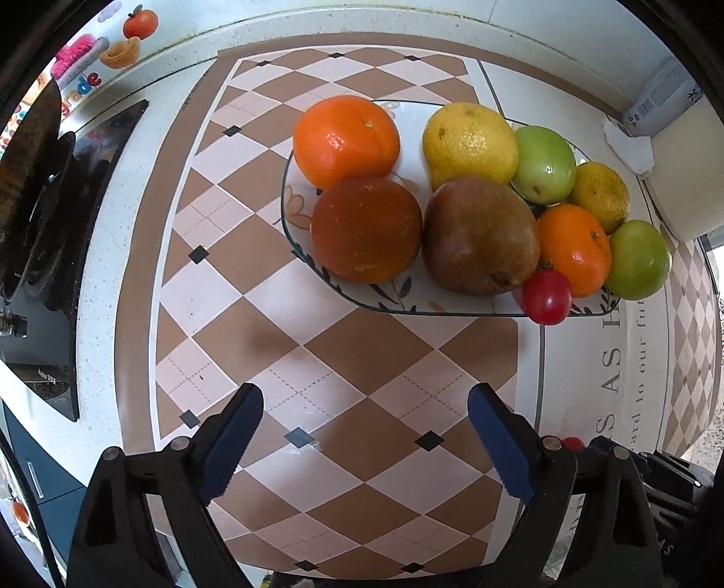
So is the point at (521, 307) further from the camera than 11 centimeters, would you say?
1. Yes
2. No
1.
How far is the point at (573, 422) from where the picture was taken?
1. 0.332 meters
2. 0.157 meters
2.
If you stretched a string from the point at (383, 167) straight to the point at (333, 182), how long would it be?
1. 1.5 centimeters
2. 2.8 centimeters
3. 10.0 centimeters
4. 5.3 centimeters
2.
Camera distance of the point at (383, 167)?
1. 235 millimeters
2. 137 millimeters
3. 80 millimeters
2.
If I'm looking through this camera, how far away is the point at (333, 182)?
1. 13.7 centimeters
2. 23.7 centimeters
1.
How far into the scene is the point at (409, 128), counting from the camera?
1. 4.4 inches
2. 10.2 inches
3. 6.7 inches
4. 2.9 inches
3.
